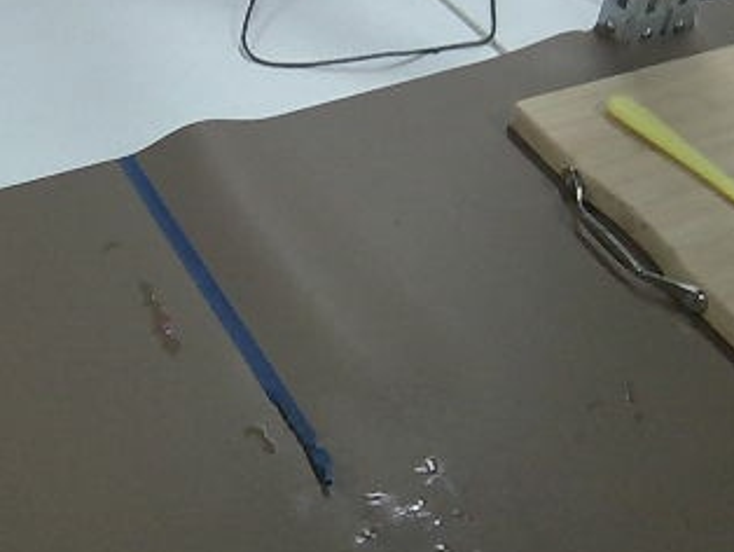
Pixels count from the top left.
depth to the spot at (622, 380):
561 millimetres
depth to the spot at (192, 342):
539 millimetres
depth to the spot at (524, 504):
500 millimetres
